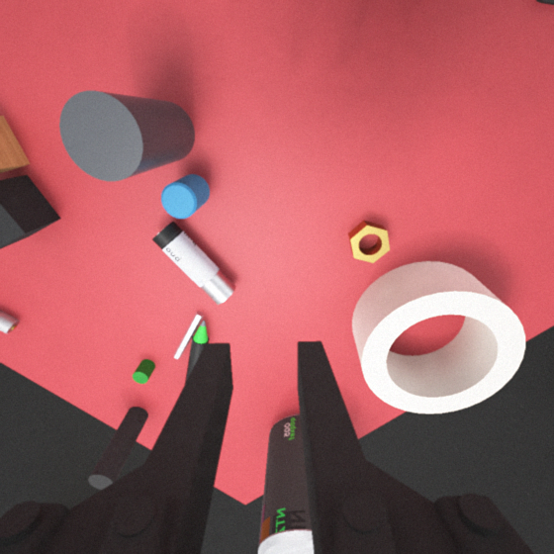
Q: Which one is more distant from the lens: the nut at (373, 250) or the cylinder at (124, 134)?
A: the nut
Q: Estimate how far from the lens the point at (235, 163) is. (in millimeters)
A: around 221 millimeters
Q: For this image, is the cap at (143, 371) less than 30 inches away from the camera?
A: yep
